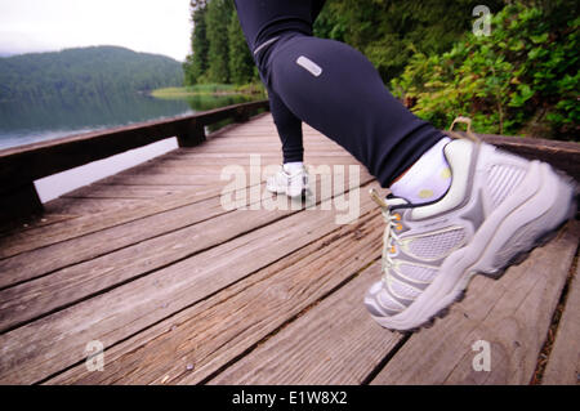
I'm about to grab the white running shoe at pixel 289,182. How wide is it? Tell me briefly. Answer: I'd put it at 4.1 inches.
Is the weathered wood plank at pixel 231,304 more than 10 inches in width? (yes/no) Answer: no
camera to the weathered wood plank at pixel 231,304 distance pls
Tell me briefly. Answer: Its depth is about 27.0 inches.
